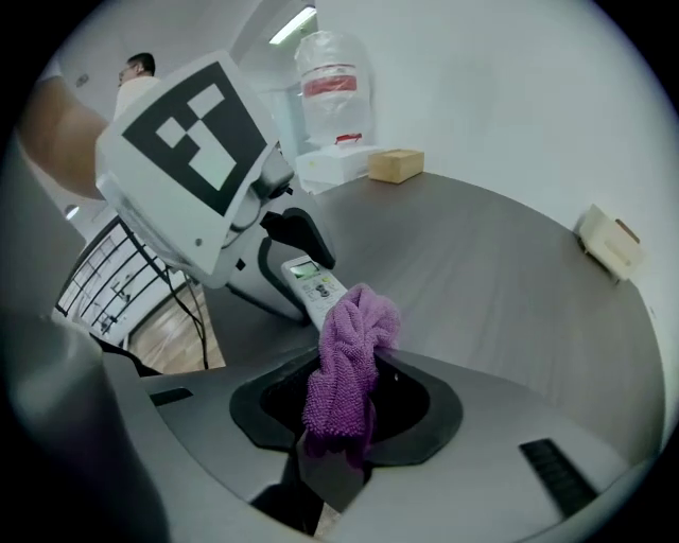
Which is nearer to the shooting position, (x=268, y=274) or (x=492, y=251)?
(x=268, y=274)

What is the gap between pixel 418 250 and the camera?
0.747 feet

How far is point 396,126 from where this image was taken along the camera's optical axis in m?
0.511

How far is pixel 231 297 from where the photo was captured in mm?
203

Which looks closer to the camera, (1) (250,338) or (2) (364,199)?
(1) (250,338)

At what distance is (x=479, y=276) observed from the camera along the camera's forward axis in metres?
0.180

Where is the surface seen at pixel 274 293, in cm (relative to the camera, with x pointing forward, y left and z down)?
(11.6, 5.4, 1.8)

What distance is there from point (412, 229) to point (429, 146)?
0.503 m

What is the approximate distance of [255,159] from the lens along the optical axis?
0.063m

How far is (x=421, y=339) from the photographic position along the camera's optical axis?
13.8cm

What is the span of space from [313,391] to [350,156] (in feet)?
2.044

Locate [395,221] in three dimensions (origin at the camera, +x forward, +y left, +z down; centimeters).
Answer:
(29.4, -9.7, -9.3)

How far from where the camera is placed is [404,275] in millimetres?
197

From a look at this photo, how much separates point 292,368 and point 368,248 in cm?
20.2

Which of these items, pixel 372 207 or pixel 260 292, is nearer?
pixel 260 292

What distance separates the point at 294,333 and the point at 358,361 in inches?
3.92

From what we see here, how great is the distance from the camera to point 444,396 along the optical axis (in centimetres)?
4.4

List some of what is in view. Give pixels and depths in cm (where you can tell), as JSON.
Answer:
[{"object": "flat white box", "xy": [610, 243]}, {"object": "clear water jug", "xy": [334, 86]}, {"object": "small tan cardboard box", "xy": [395, 164], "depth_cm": 42.0}]
